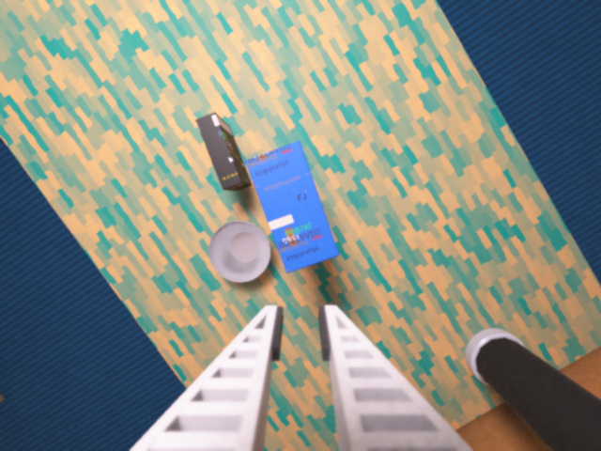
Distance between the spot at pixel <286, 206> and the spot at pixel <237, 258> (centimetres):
23.4
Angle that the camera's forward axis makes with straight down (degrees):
6
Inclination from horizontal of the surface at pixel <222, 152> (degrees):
0
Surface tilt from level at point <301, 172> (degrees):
0
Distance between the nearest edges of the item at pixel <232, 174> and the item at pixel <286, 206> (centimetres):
3.2
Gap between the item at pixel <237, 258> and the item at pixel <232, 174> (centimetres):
4.4
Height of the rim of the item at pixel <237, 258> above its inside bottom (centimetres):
3.8
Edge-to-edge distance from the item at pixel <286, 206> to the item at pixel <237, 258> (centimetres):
3.2
